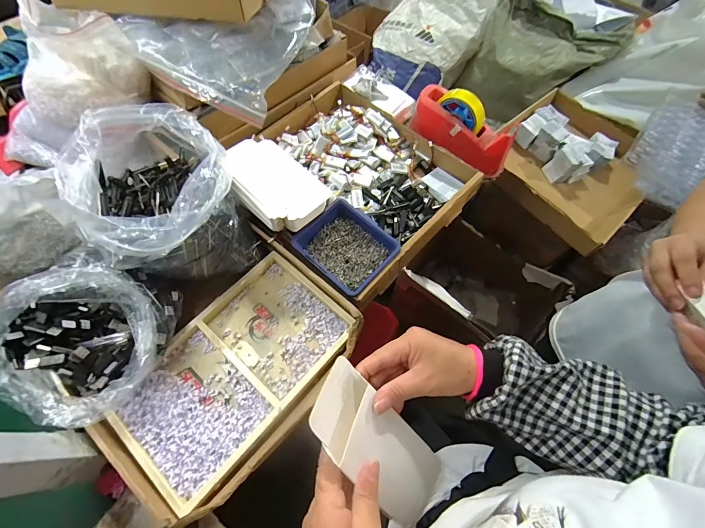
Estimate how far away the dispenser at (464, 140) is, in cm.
64.4
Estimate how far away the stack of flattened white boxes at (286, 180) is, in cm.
53.1
